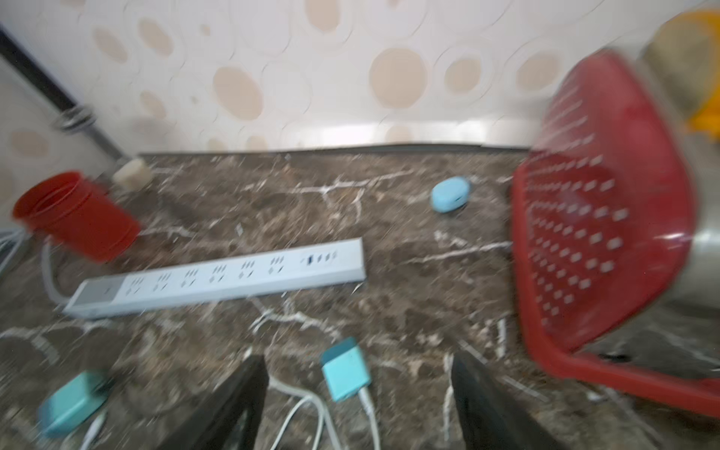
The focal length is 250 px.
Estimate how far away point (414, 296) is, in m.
0.316
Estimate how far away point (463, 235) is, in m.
0.356
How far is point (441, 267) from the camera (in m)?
0.334
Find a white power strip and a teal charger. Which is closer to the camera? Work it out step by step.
White power strip: at (321, 264), depth ≈ 32.9 cm
Teal charger: at (71, 405), depth ≈ 28.0 cm
Comparison: 28.0 < 32.9
Answer: teal charger
